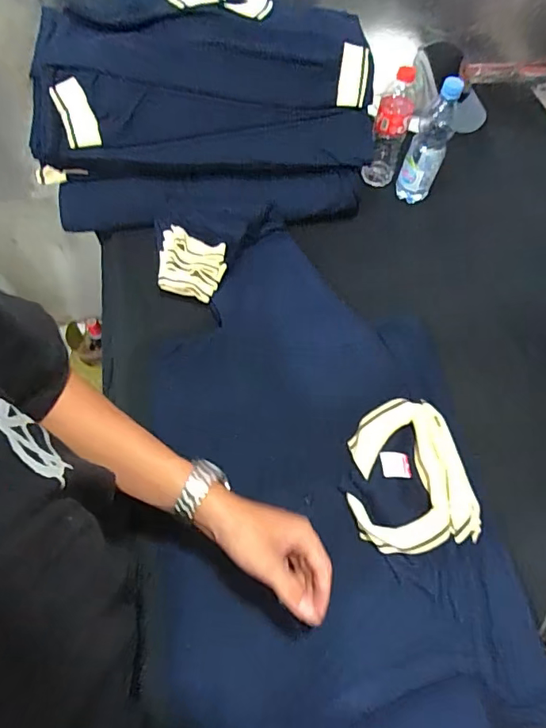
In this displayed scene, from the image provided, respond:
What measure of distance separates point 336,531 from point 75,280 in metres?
1.143

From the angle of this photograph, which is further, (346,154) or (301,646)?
(346,154)

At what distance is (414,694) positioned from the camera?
53.2 cm

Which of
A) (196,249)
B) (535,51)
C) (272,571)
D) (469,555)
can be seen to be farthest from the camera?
(535,51)

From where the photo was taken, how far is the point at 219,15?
0.784 metres

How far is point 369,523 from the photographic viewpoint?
2.041 feet

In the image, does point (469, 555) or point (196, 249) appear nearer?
point (469, 555)

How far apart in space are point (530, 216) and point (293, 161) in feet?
1.651

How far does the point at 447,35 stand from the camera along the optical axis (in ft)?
3.562

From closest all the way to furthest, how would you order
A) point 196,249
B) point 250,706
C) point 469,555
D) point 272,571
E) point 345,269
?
point 272,571 → point 250,706 → point 469,555 → point 196,249 → point 345,269

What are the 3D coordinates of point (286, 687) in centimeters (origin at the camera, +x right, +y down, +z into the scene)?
(1.5, 34.9, 54.4)

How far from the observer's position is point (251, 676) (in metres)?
0.556

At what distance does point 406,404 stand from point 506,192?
565 millimetres

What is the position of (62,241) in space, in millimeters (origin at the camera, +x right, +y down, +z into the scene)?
(-578, -339, 1352)

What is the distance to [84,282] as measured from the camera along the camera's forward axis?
4.768 ft

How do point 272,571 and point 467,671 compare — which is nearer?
point 272,571

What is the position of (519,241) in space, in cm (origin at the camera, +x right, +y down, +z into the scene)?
(49.3, -24.6, 96.1)

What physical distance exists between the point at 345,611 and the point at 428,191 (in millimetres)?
753

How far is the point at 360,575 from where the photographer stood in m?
0.614

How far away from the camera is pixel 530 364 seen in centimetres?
97.0

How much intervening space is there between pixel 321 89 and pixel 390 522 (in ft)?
2.223

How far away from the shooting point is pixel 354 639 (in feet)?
1.895

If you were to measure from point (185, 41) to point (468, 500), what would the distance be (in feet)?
2.617
